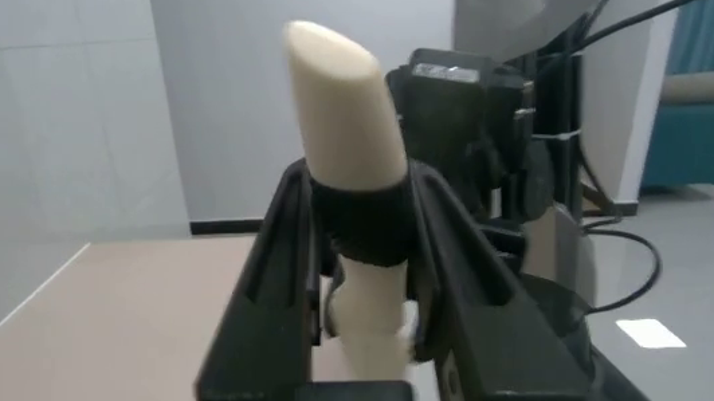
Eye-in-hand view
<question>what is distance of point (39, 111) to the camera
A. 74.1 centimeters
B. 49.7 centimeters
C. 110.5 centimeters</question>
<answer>A.</answer>
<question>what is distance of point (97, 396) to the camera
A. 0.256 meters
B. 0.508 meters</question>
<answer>B.</answer>
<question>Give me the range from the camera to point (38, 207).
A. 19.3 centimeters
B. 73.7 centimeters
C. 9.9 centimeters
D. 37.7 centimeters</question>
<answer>B.</answer>
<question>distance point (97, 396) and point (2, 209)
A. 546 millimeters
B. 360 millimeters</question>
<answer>B.</answer>
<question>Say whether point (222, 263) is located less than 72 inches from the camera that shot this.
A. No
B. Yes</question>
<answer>B.</answer>
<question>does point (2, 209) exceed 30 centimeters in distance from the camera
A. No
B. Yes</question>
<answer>B.</answer>
